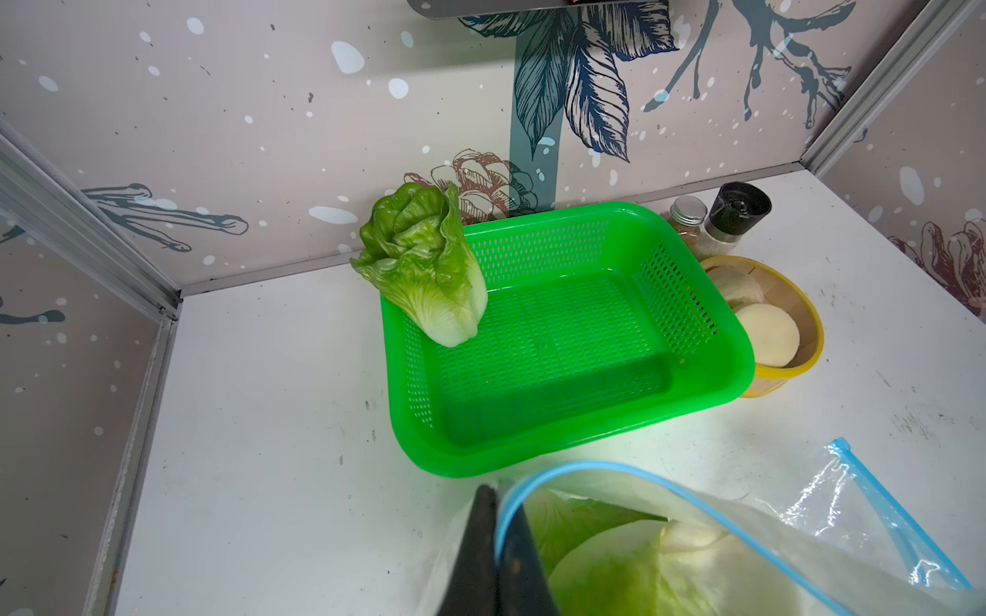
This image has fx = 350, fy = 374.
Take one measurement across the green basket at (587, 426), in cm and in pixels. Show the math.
Physical size ≈ 37.4 cm
Opposite edges: (388, 375), (711, 282)
Size in pixels = √((711 - 388)² + (375 - 282)²) = 336 px
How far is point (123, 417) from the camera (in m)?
0.436
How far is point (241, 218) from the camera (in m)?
0.484
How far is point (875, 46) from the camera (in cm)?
59.9
